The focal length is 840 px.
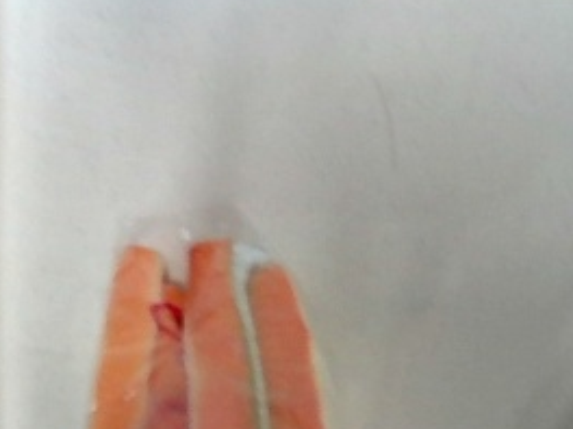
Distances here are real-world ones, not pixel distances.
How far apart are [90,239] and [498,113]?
0.097 m

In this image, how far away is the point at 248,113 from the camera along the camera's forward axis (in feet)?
0.619

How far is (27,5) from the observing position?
18.2 centimetres

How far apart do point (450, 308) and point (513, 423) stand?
36 millimetres

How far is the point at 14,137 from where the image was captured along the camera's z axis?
188 millimetres

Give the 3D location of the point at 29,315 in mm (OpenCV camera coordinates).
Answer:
(-62, 24, 198)

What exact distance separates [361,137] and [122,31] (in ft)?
0.185

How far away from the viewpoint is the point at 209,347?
16.1cm

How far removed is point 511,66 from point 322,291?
6.5cm

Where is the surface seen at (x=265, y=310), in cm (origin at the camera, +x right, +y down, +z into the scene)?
(-0.4, 2.0, 17.2)

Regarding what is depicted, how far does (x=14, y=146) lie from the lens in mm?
189

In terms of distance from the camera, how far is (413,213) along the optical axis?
195mm

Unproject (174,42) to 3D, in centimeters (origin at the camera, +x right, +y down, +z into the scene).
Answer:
(-2.4, -3.6, 18.5)

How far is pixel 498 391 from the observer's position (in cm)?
20.6

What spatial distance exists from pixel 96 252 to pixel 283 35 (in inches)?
2.54

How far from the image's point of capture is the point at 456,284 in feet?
0.654

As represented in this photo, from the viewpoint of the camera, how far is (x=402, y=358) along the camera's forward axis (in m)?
0.203

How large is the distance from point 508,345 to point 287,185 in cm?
6.7
